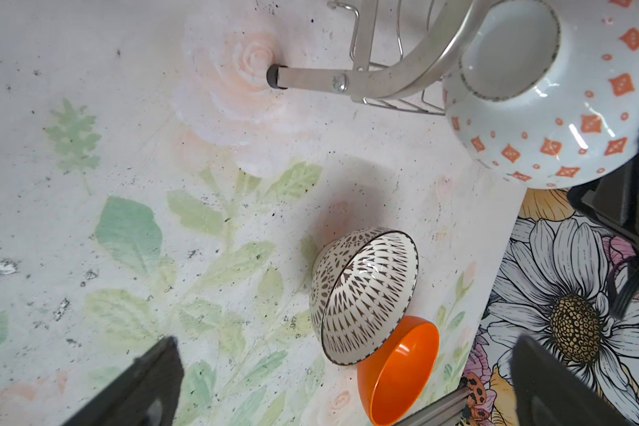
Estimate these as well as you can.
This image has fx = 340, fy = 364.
Comparing the dish rack at (321,76) with the orange bowl at (398,371), the object closer to the gripper's fingertips is the dish rack.
In image terms, the vertical direction the black-and-white lattice bowl at (364,292) must move to reach the dish rack at (321,76) is up.
the depth move for the dish rack at (321,76) to reach the black-and-white lattice bowl at (364,292), relative to the camera, is farther
The gripper lines up with the black-and-white lattice bowl at (364,292) by moving to the right.
